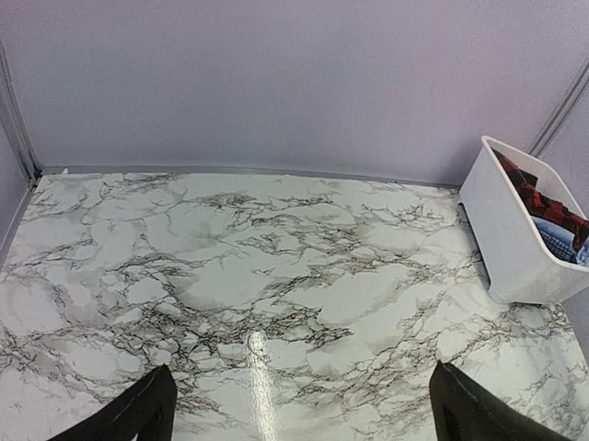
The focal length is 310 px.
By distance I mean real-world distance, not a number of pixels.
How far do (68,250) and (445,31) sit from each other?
28.11 inches

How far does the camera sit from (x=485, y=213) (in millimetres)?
543

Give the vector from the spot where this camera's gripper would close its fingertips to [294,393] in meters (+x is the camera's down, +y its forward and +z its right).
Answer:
(0.151, 0.250, -0.007)

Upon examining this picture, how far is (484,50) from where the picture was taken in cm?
44.8

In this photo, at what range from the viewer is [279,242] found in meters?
0.490

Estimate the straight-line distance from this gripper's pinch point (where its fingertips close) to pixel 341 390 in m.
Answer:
0.310

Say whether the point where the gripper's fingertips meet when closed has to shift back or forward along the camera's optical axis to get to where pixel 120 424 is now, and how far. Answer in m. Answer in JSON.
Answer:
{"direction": "back", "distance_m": 0.034}

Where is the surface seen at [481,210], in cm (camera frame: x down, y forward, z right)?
(-3.2, 55.8, 36.9)

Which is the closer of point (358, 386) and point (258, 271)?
point (358, 386)

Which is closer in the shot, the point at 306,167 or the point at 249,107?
the point at 249,107

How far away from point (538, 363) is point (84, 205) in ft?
2.861

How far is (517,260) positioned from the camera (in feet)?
1.419

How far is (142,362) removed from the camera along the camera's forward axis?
32.3 cm

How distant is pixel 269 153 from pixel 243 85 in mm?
152

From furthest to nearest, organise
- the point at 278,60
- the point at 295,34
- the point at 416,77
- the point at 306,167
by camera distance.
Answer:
the point at 306,167, the point at 416,77, the point at 278,60, the point at 295,34

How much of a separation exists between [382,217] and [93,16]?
1.995 ft

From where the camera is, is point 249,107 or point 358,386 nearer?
point 358,386

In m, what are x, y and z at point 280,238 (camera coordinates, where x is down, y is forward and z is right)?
(0.019, 0.495, -0.032)

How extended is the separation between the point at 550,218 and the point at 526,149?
13.71 inches

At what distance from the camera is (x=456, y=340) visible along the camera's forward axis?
0.434m

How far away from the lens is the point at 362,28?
413mm

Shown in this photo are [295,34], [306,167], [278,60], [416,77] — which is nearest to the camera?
[295,34]

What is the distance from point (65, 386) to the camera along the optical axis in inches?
10.69

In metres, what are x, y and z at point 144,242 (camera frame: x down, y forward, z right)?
(0.024, 0.433, -0.237)

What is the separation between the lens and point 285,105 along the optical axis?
0.508 metres

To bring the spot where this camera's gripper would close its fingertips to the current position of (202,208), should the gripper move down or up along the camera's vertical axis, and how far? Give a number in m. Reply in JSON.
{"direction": "up", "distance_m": 0.084}
